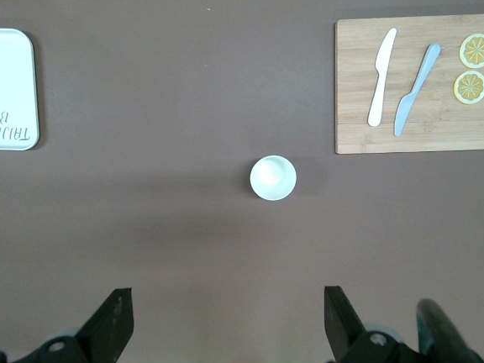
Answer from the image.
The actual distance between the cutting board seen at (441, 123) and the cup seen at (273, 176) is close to 330 mm.
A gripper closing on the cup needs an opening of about 77 mm.
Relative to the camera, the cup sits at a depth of 577 mm.
